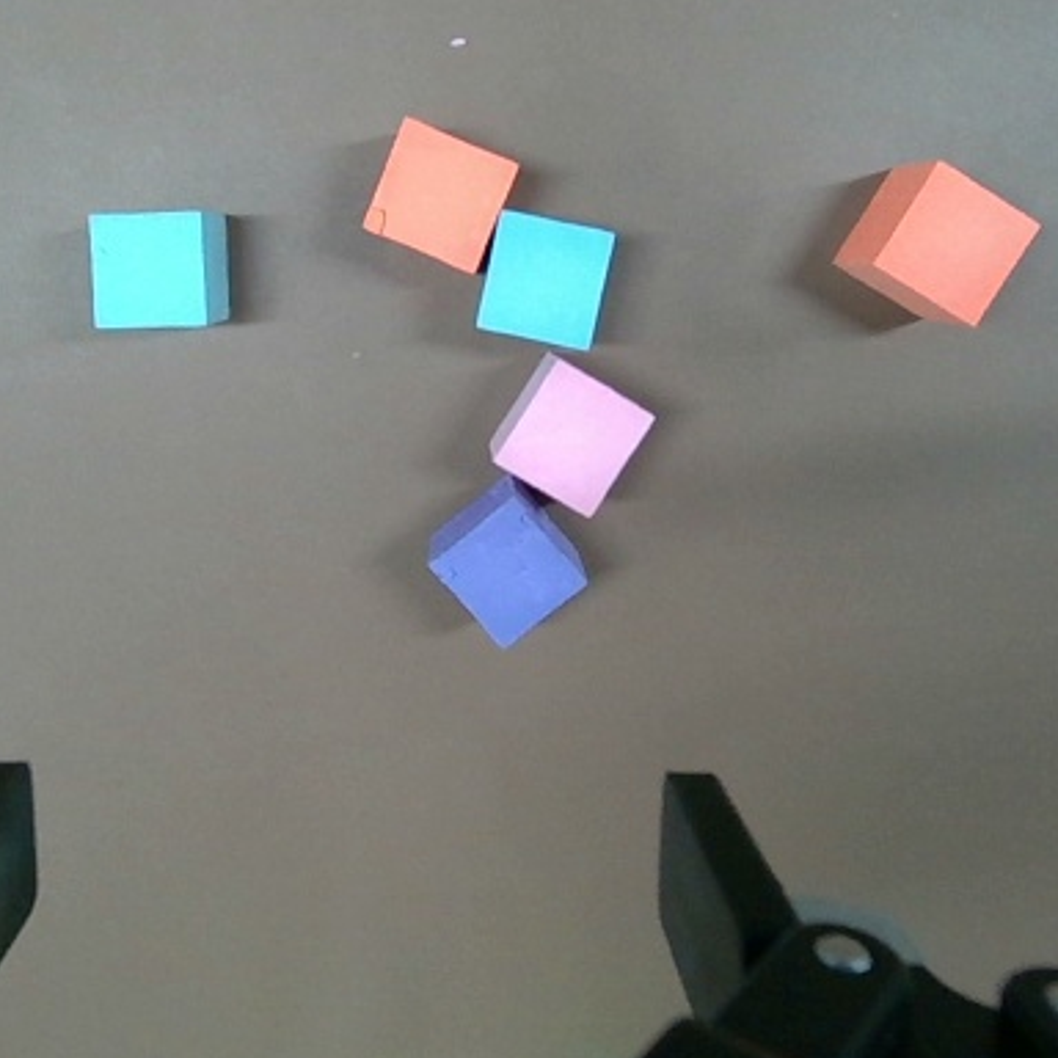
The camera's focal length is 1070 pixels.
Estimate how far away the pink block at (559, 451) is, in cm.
55.2
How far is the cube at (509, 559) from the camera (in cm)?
57.0
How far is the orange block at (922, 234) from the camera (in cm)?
53.9
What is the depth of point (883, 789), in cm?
63.9
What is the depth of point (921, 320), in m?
0.598
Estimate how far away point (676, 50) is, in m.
0.580
